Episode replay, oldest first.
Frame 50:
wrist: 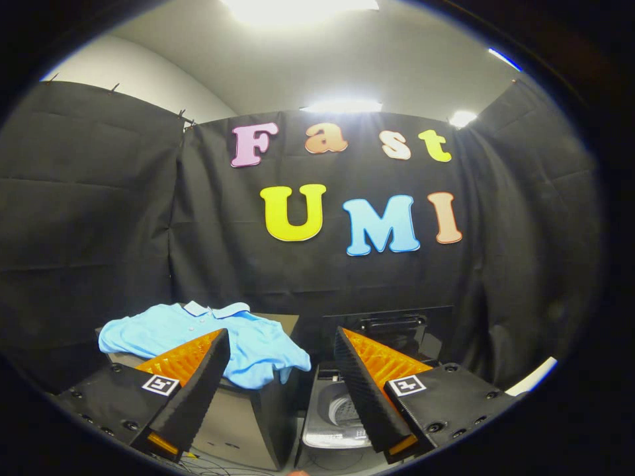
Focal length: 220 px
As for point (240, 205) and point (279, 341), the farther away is point (240, 205).
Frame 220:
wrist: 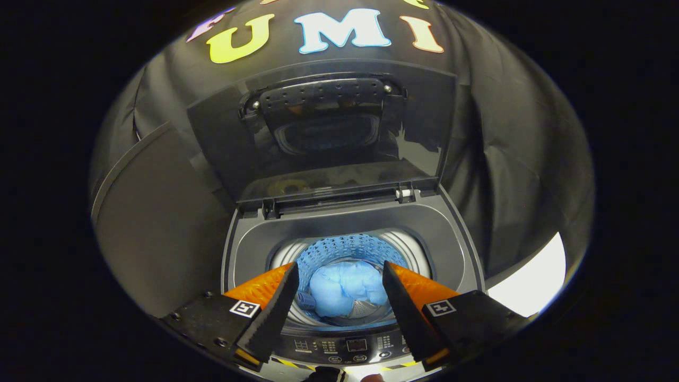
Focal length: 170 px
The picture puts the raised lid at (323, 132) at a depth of 19.4 cm.
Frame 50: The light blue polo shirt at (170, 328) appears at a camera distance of 30.2 cm.
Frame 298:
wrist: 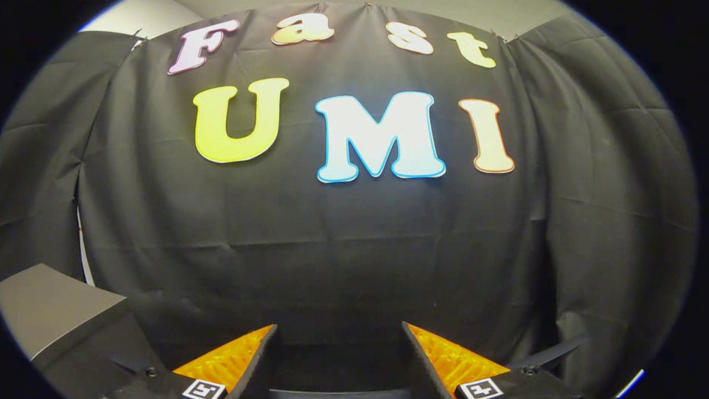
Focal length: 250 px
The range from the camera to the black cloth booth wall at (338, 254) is 64.7 cm.
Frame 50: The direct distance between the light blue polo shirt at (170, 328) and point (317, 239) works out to 79.3 cm.
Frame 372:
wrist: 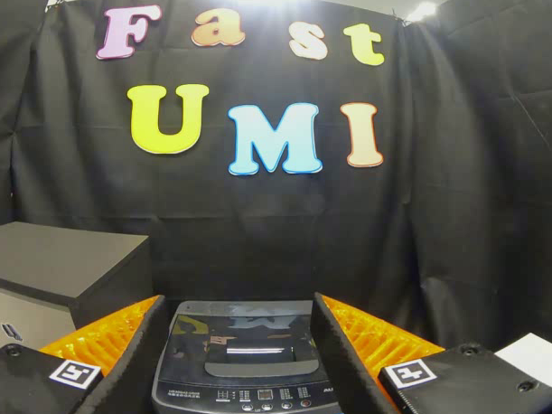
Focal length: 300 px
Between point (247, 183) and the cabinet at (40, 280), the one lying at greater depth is point (247, 183).
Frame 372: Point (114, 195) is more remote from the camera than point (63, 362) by 92.1 cm.
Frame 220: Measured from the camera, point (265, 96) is 14.6 cm away.
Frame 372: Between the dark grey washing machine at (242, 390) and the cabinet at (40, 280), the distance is 36.4 cm.
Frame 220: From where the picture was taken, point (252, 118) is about 16.5 cm away.
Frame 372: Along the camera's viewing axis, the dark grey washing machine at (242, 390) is 39.9 cm out.
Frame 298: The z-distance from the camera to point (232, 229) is 63.2 cm.
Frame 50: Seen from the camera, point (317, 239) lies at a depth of 102.5 cm.
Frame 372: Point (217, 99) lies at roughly 105.5 cm from the camera.
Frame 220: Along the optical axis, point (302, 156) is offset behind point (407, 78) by 8.2 cm.
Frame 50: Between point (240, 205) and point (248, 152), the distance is 36.1 cm.
